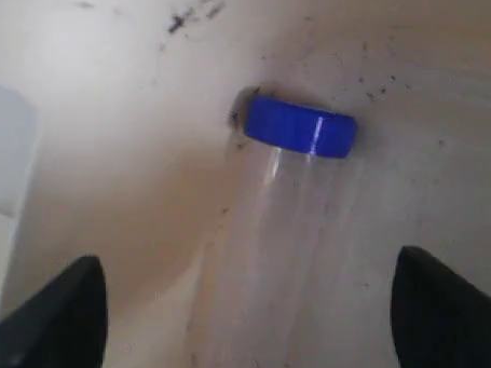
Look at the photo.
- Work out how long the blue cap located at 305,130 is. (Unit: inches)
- Approximately 1.3 inches.
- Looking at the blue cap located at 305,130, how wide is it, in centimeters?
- Approximately 1.4 centimeters.
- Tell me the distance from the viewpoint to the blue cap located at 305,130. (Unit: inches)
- Approximately 6.2 inches.
